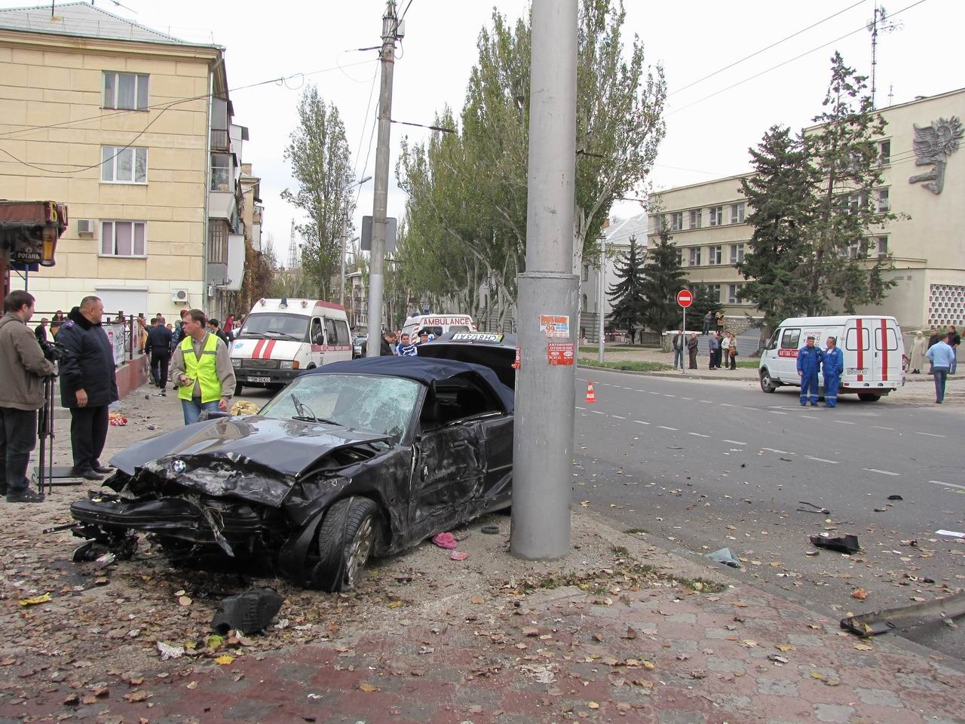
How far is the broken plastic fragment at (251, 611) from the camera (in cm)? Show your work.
Edge pixels: (215, 611), (279, 611)
True span ≈ 34.8 cm
Span in the image = 279 - 215 = 64 px
Focal length ≈ 790 px
Depth = focal length * true span / span in the image = 790 * 34.8 / 64 = 429.6 cm
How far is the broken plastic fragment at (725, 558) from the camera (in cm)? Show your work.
Edge pixels: (707, 554), (740, 566)
True span ≈ 28.4 cm
Span in the image = sqrt((740 - 707)^2 + (566 - 554)^2) = 35 px
Depth = focal length * true span / span in the image = 790 * 28.4 / 35 = 641.0 cm
